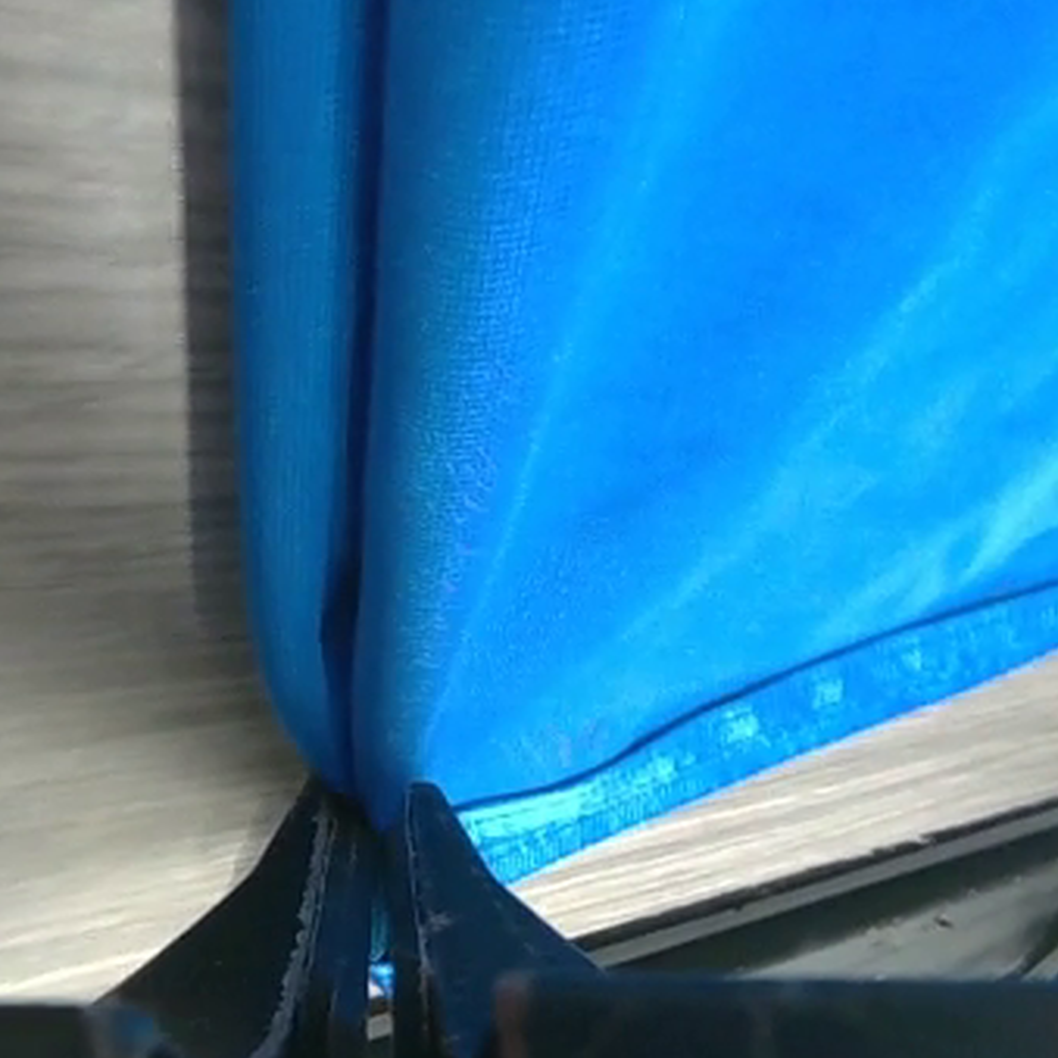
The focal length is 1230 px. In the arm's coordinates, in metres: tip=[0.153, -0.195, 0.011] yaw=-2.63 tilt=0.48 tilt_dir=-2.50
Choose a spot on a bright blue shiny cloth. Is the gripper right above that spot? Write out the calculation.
Bright blue shiny cloth: pixel (788, 307)
Going straight down, the gripper lands at: (357, 777)
Gap right in the picture ≈ 0.048 m
Gap up in the picture ≈ 0.055 m
Picture right, in the arm's axes = (cos(yaw), sin(yaw)) = (cos(-2.63), sin(-2.63)) = (-0.872, -0.490)
Picture up, in the arm's axes = (-sin(yaw), cos(yaw)) = (0.490, -0.872)
Move = gap right · picture right + gap up · picture up = 0.048 · (-0.872, -0.490) + 0.055 · (0.490, -0.872) = (-0.015, -0.071) m
Target = tip + move = (0.153, -0.195) + (-0.015, -0.071) = (0.138, -0.266) m
Length of the move = √((-0.015)² + (-0.071)²) = 0.073 m
Lined up (within 0.02 m)? 0.073 ≥ 0.02, so no
